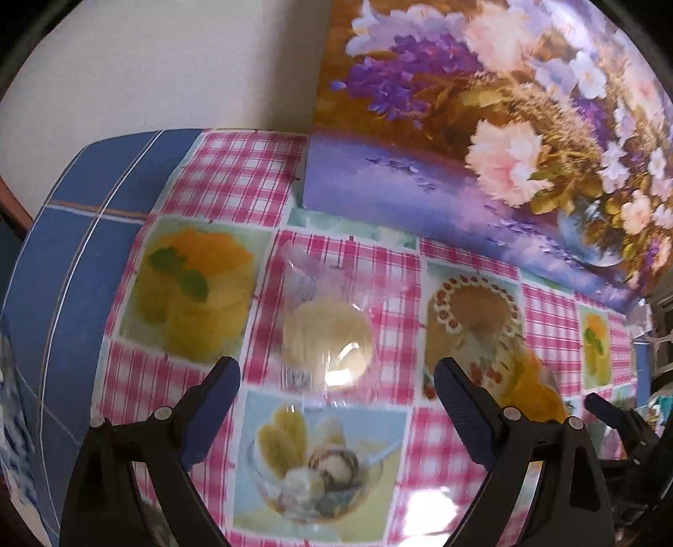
Let me know the depth of the pale round pastry located at x=326, y=336. (Unit: inches) Digits only.
=> 6
Let me know the depth of the spot at pixel x=447, y=370. (Unit: inches) Digits only.
=> 4
Let me know the depth of the tabletop located at x=390, y=294. (Unit: inches) Digits only.
=> 8
Let me know the depth of the spot at pixel x=335, y=127. (Unit: inches) Digits only.
=> 6
Let me know the depth of the spot at pixel x=479, y=312. (Unit: inches) Digits only.
=> 8
Let me know the depth of the spot at pixel x=236, y=283. (Unit: inches) Digits only.
=> 7
